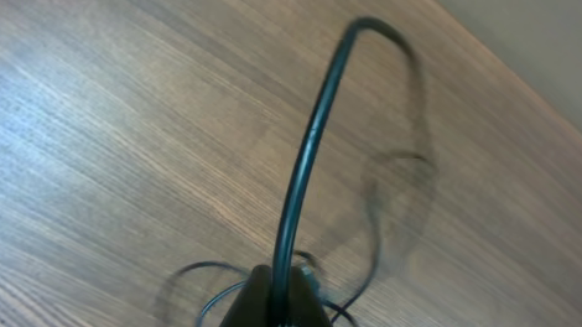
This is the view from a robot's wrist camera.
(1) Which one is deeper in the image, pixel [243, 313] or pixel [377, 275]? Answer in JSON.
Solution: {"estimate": "pixel [377, 275]"}
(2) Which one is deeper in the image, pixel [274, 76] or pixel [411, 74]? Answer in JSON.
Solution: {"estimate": "pixel [411, 74]"}
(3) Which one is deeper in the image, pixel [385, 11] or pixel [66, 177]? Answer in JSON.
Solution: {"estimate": "pixel [385, 11]"}
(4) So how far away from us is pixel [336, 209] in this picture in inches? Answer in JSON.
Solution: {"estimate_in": 15.9}
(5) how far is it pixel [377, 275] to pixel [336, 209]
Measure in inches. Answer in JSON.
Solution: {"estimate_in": 3.1}
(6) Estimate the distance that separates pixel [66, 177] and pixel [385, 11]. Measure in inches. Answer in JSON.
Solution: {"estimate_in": 15.1}
